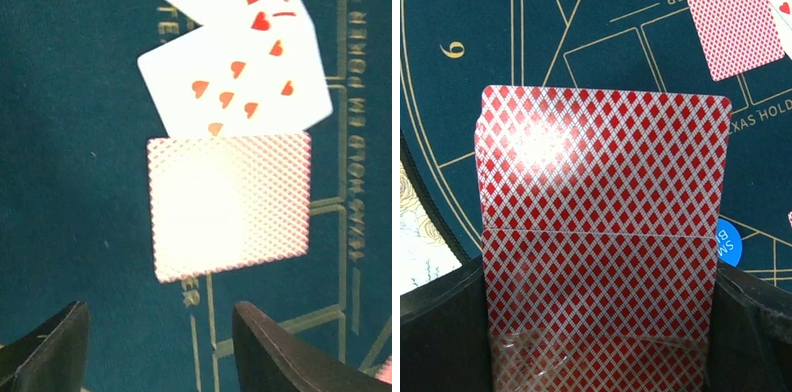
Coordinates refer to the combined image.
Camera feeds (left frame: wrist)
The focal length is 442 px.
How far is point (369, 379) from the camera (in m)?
0.08
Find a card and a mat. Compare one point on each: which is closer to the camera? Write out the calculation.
Card: pixel (230, 206), depth ~ 21.1 cm
Mat: pixel (39, 123), depth ~ 16.7 cm
Compare the depths: 16.7 < 21.1
Closer to the camera: mat
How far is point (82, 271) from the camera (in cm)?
18.5
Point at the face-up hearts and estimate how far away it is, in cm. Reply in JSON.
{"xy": [239, 77], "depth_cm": 20.0}
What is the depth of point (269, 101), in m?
0.21
